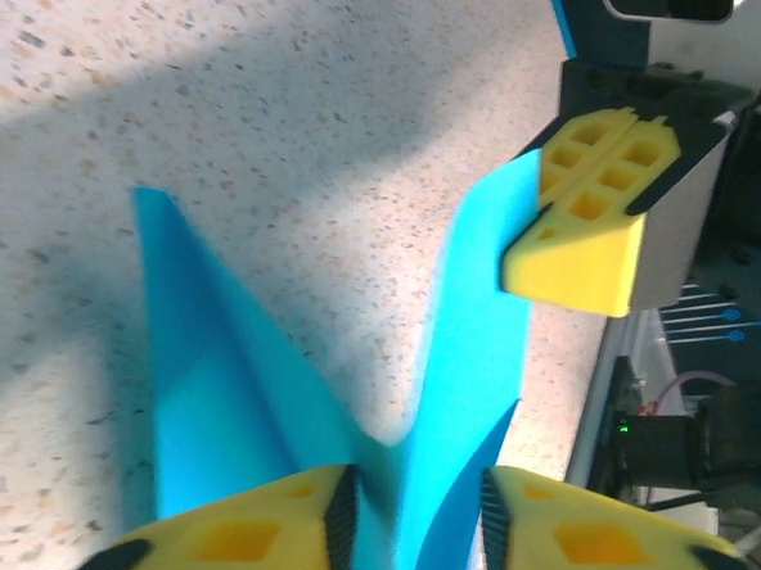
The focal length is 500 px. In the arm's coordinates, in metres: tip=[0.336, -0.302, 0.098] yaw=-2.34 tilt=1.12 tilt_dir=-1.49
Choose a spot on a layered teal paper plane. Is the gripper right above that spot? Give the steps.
Layered teal paper plane: pixel (247, 416)
Spot straight below the gripper: (191, 474)
Error right in the image ≈ 0.013 m
Error up in the image ≈ 0.017 m
Image right, in the arm's axes = (cos(yaw), sin(yaw)) = (cos(-2.34), sin(-2.34)) = (-0.696, -0.718)
Image up, in the arm's axes = (-sin(yaw), cos(yaw)) = (0.718, -0.696)
Move = error right · image right + error up · image up = 0.013 · (-0.696, -0.718) + 0.017 · (0.718, -0.696) = (0.003, -0.021) m
New position = tip + move = (0.336, -0.302) + (0.003, -0.021) = (0.339, -0.323) m
Length of the move = √(0.003² + (-0.021)²) = 0.021 m
Lined up (within 0.02 m)? 0.021 ≥ 0.02, so no
